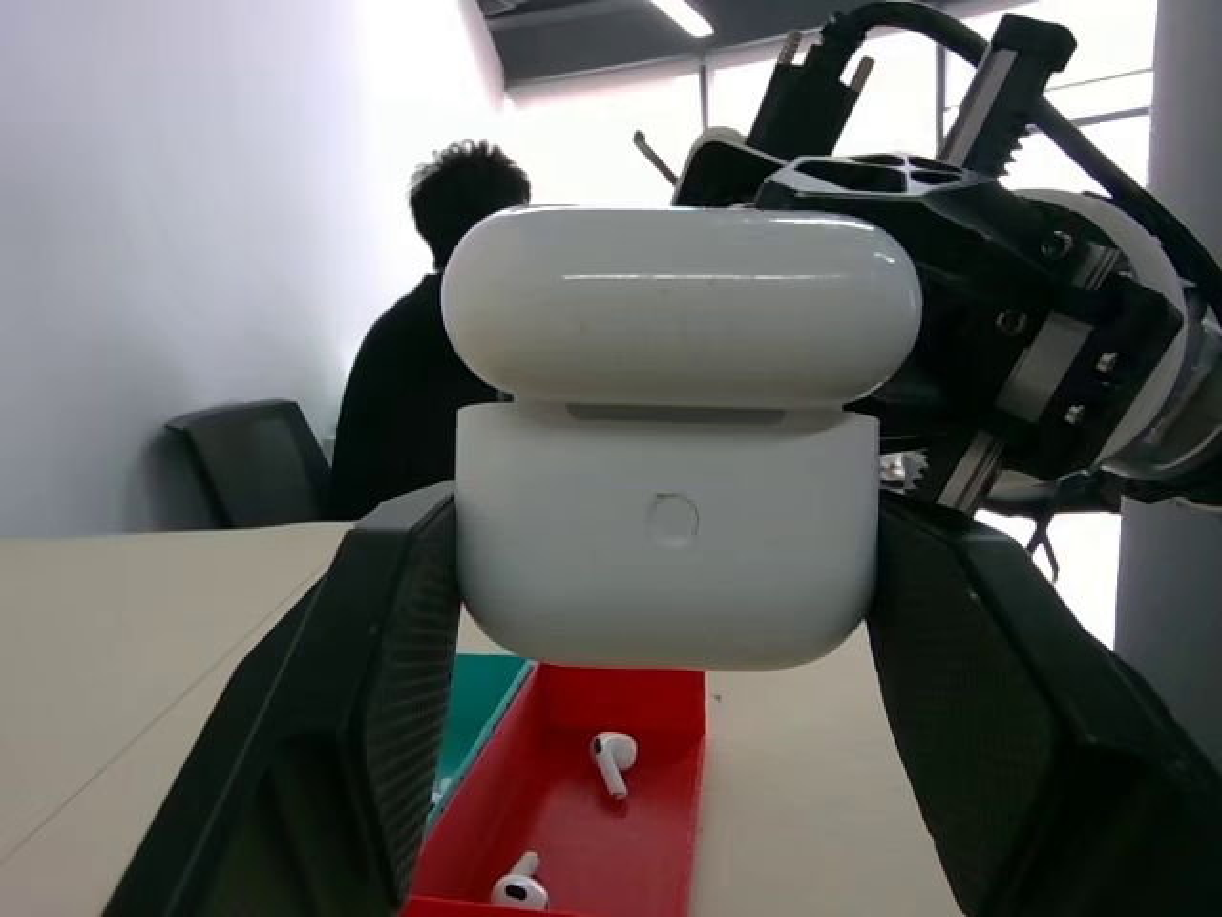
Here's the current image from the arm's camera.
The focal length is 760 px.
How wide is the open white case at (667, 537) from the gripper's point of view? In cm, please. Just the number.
4.9
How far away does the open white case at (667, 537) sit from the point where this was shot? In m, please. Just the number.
0.085
